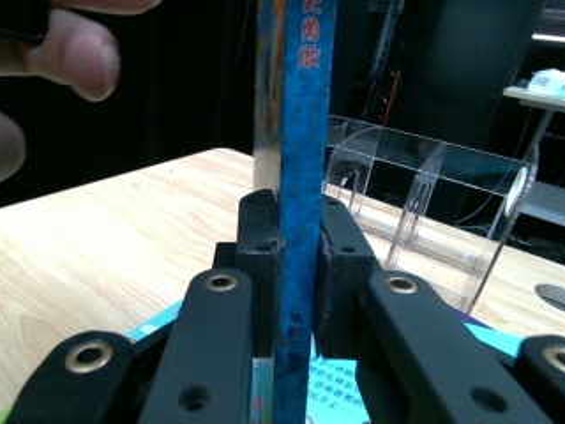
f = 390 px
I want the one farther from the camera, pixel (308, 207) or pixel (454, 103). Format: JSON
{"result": "pixel (454, 103)"}
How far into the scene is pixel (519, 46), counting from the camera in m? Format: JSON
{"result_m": 1.40}
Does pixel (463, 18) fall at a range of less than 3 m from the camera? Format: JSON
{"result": true}
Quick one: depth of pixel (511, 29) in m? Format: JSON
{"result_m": 1.43}
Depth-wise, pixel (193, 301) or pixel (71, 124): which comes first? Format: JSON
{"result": "pixel (193, 301)"}
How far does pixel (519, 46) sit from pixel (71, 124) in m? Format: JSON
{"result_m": 1.49}
